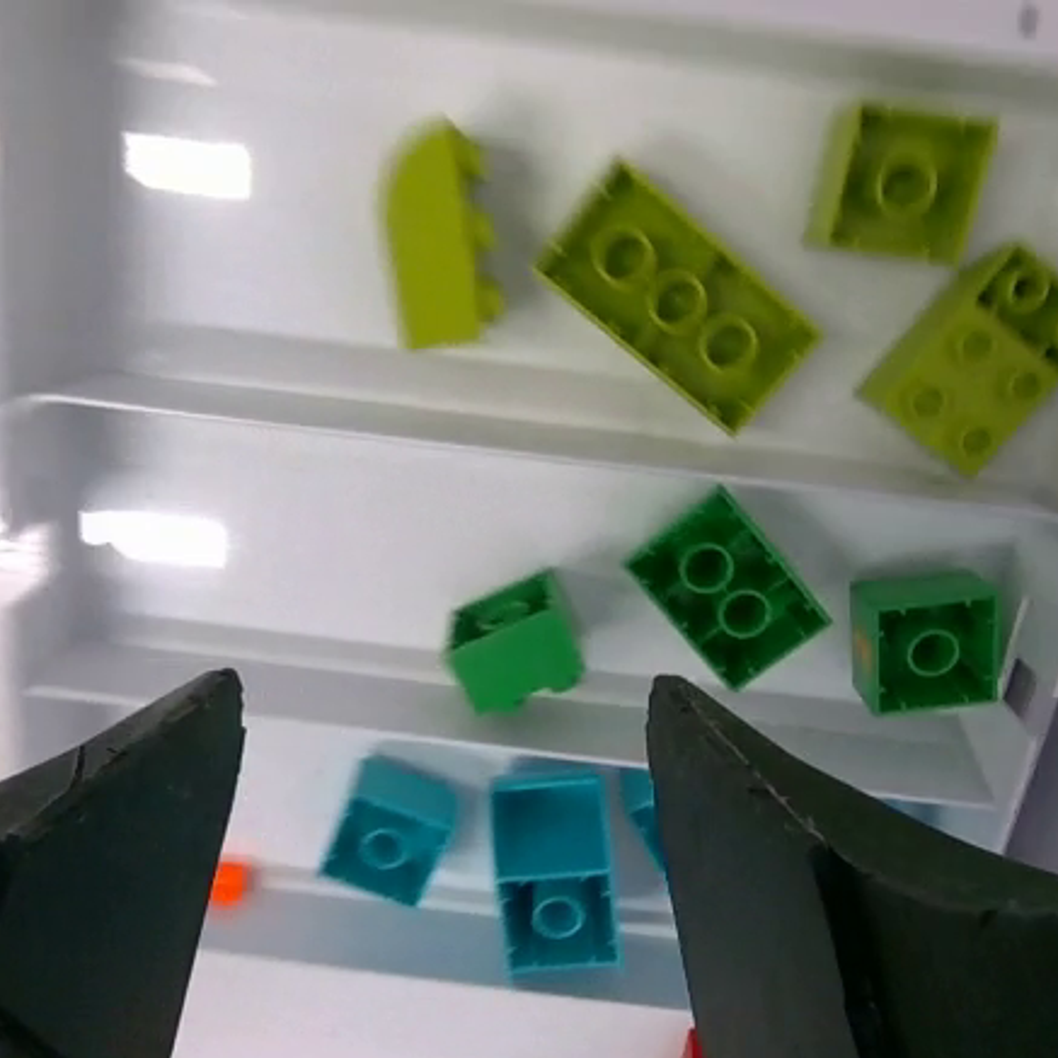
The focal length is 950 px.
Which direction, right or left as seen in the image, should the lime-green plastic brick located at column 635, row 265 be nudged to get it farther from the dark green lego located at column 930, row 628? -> left
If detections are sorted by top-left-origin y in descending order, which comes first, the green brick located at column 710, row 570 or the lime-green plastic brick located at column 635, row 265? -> the green brick
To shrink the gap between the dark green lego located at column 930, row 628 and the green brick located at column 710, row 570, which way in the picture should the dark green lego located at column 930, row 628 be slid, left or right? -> left
